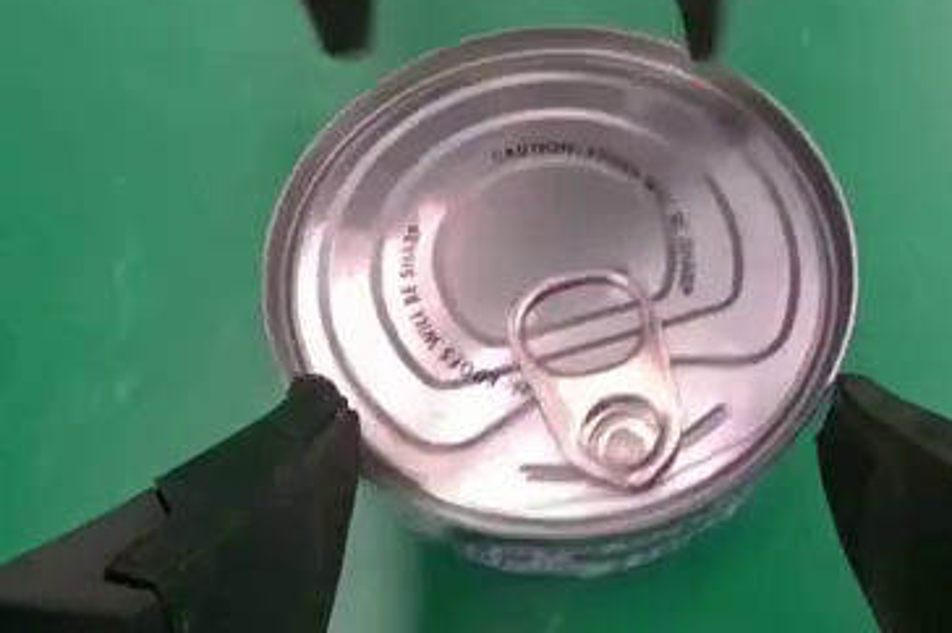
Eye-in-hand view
To pick up the silver-topped can, how wide is it across, in millimetres? A rough figure will do. Return JSON.
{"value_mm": 79}
From this vantage point, how far off is the silver-topped can, in millimetres? A rough figure will do. Return JSON.
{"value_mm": 123}
